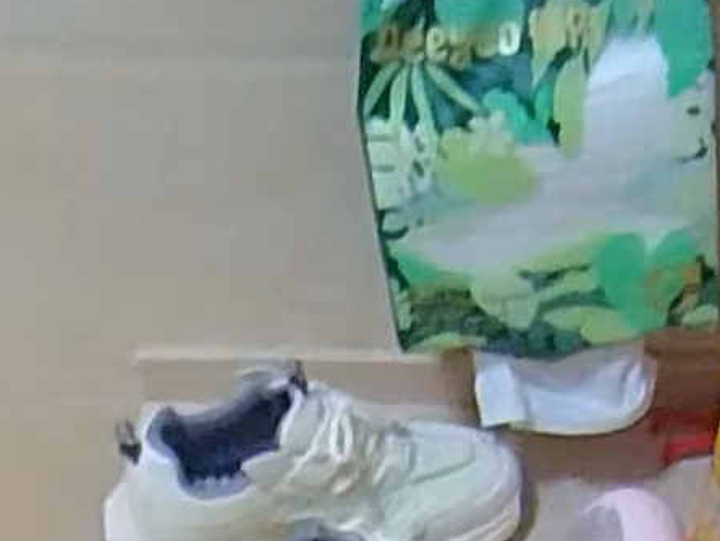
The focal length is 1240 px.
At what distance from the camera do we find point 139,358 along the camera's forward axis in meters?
0.92

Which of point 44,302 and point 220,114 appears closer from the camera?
point 220,114

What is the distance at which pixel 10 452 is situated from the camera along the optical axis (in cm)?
100.9

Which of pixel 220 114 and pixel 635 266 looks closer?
pixel 635 266

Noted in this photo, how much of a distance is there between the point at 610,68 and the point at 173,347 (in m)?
0.41

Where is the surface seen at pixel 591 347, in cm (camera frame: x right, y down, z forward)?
(14.5, 4.8, 77.1)

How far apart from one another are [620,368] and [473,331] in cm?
10.6

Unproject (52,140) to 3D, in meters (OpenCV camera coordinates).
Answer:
(-0.200, -0.086, 0.835)

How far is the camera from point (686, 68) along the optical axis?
651 millimetres

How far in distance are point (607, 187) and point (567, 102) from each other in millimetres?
54

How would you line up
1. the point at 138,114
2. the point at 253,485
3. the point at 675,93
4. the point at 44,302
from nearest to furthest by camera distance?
the point at 675,93
the point at 253,485
the point at 138,114
the point at 44,302

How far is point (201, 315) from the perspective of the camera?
91.0 centimetres

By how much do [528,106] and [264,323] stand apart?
314mm

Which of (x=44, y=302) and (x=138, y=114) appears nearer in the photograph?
(x=138, y=114)

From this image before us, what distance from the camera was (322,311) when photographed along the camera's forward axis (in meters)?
0.91

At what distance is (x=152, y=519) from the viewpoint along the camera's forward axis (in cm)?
76.4

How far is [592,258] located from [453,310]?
0.304 feet

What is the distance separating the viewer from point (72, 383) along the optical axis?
942mm

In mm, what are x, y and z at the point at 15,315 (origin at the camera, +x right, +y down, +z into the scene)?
(-242, 31, 909)

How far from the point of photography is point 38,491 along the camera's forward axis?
104.0cm

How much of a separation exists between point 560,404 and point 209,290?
0.27 metres

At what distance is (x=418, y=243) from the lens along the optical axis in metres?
0.72

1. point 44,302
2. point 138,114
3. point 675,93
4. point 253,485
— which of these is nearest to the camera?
point 675,93
